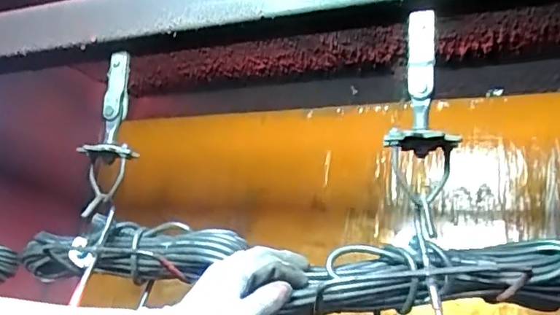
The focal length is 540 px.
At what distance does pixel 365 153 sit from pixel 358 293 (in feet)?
2.772

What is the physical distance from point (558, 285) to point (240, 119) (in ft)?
3.323

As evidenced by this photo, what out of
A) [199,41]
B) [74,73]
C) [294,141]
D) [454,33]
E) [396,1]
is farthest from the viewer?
[74,73]

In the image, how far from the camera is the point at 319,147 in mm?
1429

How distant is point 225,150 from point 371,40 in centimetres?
50.6

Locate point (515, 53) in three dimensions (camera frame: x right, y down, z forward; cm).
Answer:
(55.5, -24.5, 127.6)

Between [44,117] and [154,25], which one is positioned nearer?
[154,25]

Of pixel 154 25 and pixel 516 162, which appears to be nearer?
pixel 154 25

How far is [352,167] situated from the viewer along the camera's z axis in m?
1.428

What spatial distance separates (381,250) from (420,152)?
0.387 feet

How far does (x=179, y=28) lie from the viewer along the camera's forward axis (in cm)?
67.2

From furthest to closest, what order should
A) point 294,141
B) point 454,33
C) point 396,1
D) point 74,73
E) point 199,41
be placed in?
point 74,73
point 294,141
point 454,33
point 199,41
point 396,1

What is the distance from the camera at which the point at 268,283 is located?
53.8cm

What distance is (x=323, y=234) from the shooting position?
55.23 inches

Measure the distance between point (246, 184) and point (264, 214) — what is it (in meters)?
0.098

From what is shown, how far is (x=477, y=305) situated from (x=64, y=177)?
114.8cm

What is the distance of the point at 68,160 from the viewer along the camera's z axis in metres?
1.569

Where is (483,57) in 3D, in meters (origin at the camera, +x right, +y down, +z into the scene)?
(0.495, -0.244, 1.314)

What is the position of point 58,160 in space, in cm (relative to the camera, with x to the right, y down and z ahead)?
(-63.8, 0.7, 155.9)

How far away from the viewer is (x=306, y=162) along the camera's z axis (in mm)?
1434

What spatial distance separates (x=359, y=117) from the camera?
137.9 centimetres

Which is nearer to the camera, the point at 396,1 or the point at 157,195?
the point at 396,1

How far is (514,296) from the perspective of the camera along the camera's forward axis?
22.85 inches
